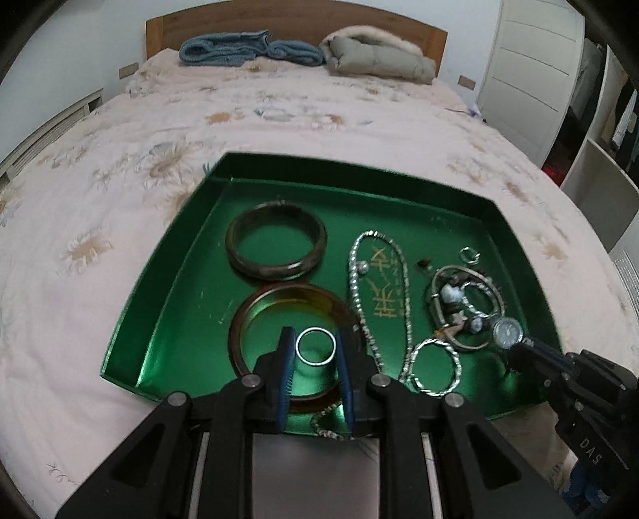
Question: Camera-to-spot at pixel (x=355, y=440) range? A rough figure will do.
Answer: Somewhere near 4 in.

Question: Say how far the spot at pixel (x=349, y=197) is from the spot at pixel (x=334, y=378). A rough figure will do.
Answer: Roughly 7 in.

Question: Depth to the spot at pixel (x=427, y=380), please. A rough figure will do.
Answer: Roughly 5 in.

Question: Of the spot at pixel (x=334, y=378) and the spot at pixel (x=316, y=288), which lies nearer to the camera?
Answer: The spot at pixel (x=334, y=378) is nearer the lens.

